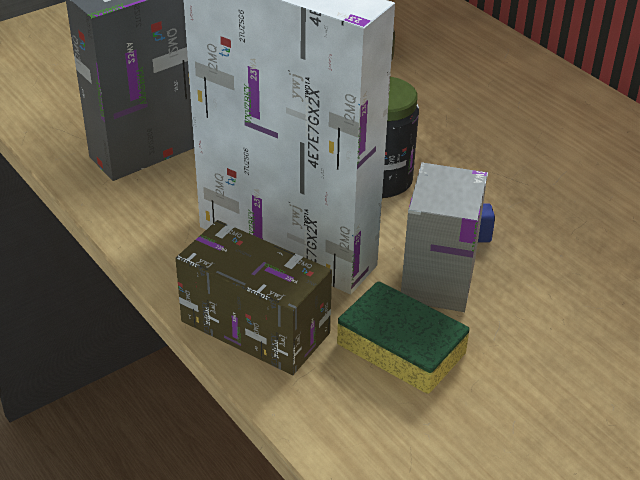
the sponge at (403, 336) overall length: 11.3 centimeters
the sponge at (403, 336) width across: 7.6 centimeters
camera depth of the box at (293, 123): 101.3 centimeters
